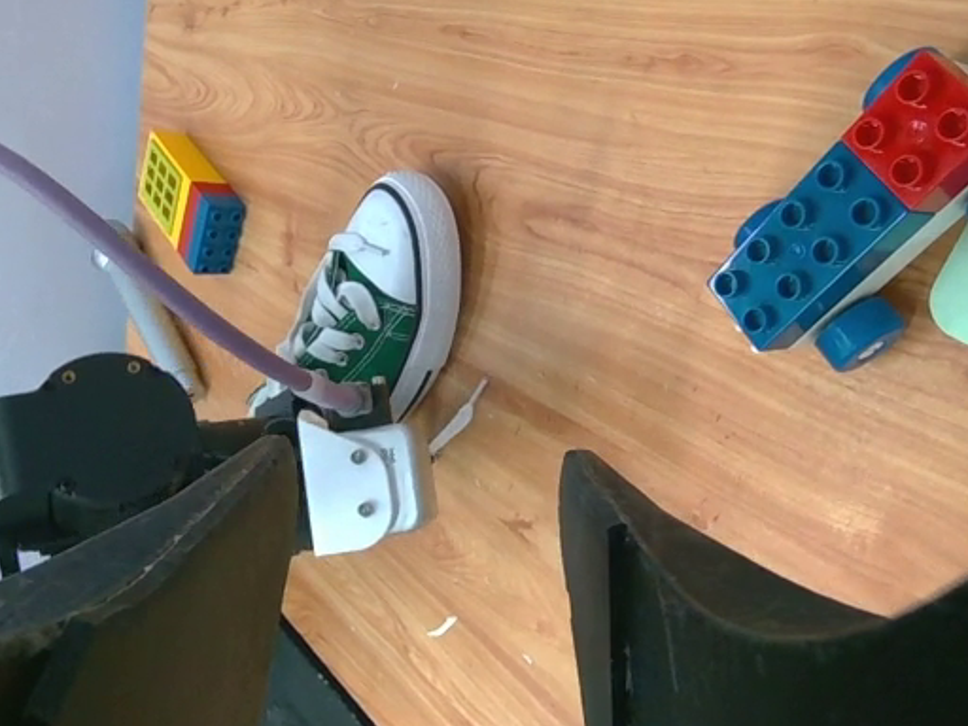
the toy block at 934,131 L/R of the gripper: Right
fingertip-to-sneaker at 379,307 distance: 301 mm
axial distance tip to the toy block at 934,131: 107 mm
